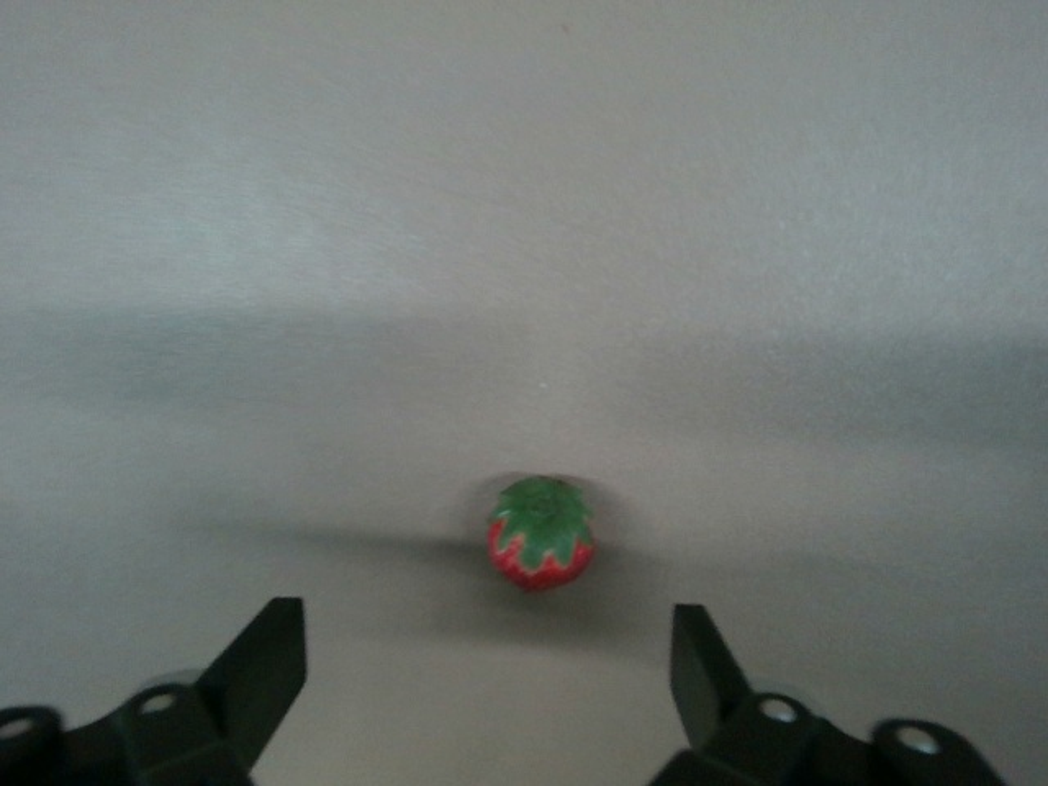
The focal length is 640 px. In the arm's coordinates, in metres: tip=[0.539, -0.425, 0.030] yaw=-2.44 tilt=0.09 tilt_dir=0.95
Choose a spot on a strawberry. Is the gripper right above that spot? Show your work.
Strawberry: at (541, 539)
Spot straight below the gripper: (506, 584)
Offset right in the picture ≈ 0.013 m
Offset up in the picture ≈ 0.024 m
Picture right, in the arm's axes = (cos(yaw), sin(yaw)) = (cos(-2.44), sin(-2.44)) = (-0.764, -0.645)
Picture up, in the arm's axes = (-sin(yaw), cos(yaw)) = (0.645, -0.764)
Move = offset right * picture right + offset up * picture up = 0.013 * (-0.764, -0.645) + 0.024 * (0.645, -0.764) = (0.006, -0.027) m
Target = tip + move = (0.539, -0.425) + (0.006, -0.027) = (0.545, -0.452) m
Length of the move = sqrt(0.006^2 + (-0.027)^2) = 0.028 m
Lined up (within 0.02 m)? 0.028 >= 0.02, so no
